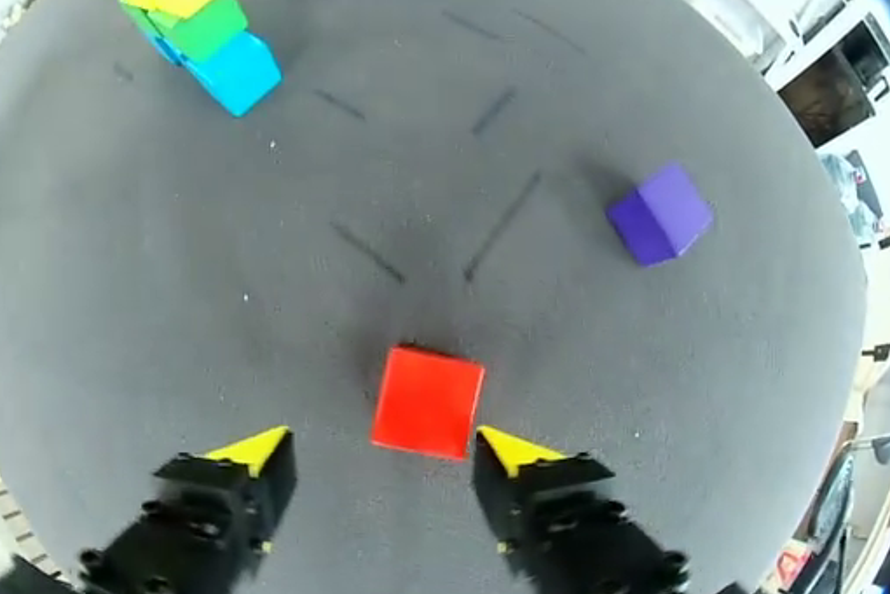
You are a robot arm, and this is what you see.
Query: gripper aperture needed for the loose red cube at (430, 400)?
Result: roughly 2.9 cm
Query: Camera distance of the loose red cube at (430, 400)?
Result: roughly 10.4 cm
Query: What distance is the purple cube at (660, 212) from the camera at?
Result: roughly 10.7 cm
